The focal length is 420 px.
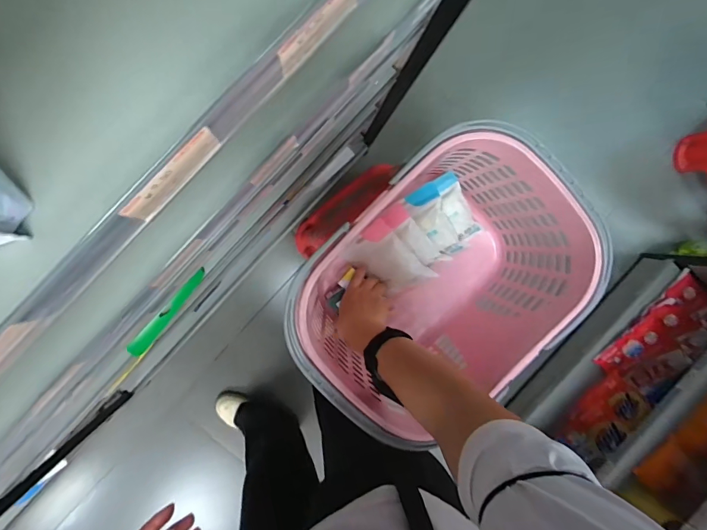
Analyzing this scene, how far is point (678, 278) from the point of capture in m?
1.230

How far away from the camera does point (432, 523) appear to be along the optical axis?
41.9 cm

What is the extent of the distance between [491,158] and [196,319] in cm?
77.7

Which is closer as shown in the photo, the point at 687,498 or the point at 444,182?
the point at 444,182

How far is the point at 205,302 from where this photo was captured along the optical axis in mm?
1012

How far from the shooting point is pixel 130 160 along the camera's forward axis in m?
0.196

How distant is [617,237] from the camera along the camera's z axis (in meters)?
1.444

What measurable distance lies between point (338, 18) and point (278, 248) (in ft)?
3.370

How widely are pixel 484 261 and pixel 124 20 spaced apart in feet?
2.247

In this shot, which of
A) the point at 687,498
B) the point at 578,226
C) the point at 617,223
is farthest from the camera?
the point at 617,223

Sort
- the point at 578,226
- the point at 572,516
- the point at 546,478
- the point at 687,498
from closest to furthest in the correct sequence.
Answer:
the point at 572,516, the point at 546,478, the point at 578,226, the point at 687,498

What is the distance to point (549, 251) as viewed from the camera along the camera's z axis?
2.104 ft

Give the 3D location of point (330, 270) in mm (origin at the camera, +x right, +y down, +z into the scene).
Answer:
(-42, 9, 762)

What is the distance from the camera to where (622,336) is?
1.199 m

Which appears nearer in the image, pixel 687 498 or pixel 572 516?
pixel 572 516

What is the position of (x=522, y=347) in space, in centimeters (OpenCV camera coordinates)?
(25.4, 12.5, 62.7)

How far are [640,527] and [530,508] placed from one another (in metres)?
0.054

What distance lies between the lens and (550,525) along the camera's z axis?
0.751 feet

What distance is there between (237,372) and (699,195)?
1.593 m

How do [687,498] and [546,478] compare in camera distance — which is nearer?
[546,478]

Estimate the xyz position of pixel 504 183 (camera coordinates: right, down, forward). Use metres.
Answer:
(0.228, -0.123, 0.631)

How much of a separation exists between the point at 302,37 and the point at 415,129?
98.1 cm

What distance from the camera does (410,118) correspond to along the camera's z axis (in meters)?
1.109
